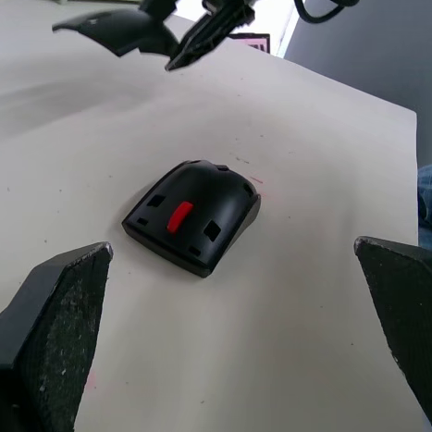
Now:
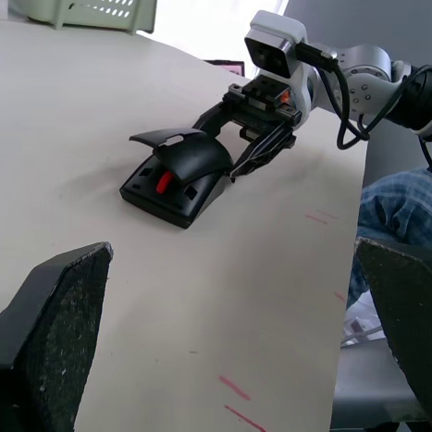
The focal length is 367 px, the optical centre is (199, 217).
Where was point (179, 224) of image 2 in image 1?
[197, 272]
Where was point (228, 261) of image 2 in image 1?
[259, 325]
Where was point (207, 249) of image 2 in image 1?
[233, 307]
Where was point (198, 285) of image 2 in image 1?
[221, 371]
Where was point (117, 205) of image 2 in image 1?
[119, 244]
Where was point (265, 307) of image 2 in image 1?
[310, 401]
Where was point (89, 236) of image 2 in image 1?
hidden
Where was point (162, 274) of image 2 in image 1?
[174, 357]
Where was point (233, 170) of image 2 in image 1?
moved
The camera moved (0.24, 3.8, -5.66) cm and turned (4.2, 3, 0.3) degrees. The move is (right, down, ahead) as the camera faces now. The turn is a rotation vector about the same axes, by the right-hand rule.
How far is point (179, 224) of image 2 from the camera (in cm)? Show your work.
In image 1: (197, 272)
Lens distortion: small
With the camera's turn undone = (197, 272) rotated by (-4.2, -3, -0.3) degrees = (178, 300)
Shift in y = 300 − 224 = 76 px
Pixels from centre = 300 − 217 = 83 px
Depth = (focal length × move down − pixels from centre × move ahead) ÷ shift = (367 × 3.8 − 83 × (-5.66)) ÷ 76 = (1394.6 − (-469.78)) ÷ 76 = 1864.38 ÷ 76 = 24.5 cm
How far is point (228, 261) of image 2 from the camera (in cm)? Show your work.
In image 1: (259, 325)
Lens distortion: small
With the camera's turn undone = (259, 325) rotated by (-4.2, -3, -0.3) degrees = (241, 354)
Shift in y = 354 − 261 = 93 px
Pixels from centre = 354 − 217 = 137 px
Depth = (focal length × move down − pixels from centre × move ahead) ÷ shift = (367 × 3.8 − 137 × (-5.66)) ÷ 93 = (1394.6 − (-775.42)) ÷ 93 = 2170.02 ÷ 93 = 23.3 cm
